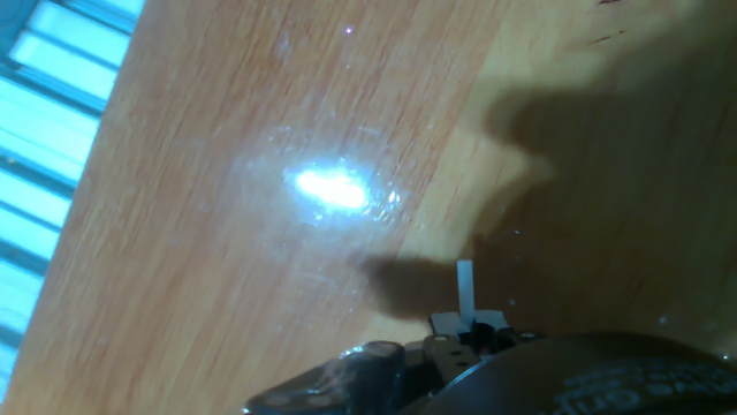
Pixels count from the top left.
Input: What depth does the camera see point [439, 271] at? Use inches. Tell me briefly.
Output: Measured from the camera, point [439, 271] is 10 in away.
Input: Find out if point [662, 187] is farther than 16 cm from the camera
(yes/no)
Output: Yes.
